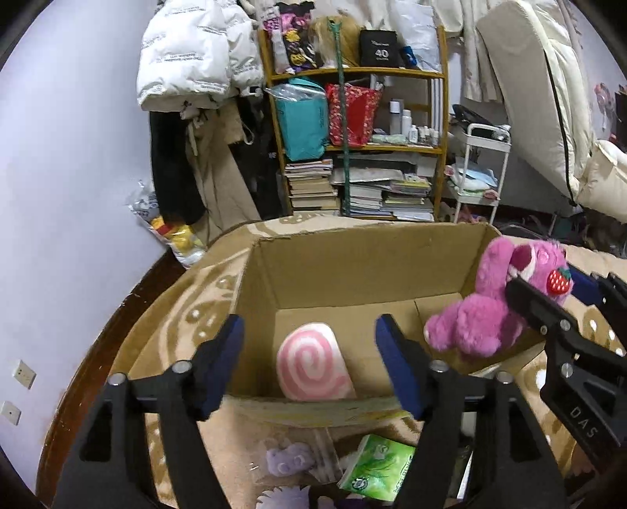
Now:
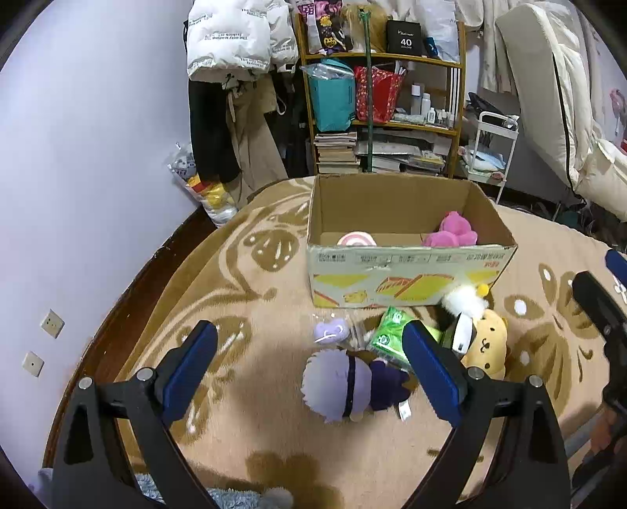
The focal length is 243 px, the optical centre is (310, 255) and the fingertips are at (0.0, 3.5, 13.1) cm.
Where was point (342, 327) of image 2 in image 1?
[304, 457]
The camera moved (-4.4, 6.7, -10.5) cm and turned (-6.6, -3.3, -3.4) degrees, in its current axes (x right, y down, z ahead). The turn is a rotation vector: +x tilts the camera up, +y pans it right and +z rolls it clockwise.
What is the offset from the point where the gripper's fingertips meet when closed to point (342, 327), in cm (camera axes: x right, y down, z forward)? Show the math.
Match in image 1: (304, 457)
Lens distortion: too large to triangulate
Depth: about 27.5 cm
Right of the camera: about 3.8 cm
Down from the camera: about 8.5 cm
From the fingertips = (right, down, depth) - fingertips = (3.8, 8.5, 27.5) - (0.0, 3.5, 13.1) = (3.8, 5.0, 14.4) cm
Between the fingers? no
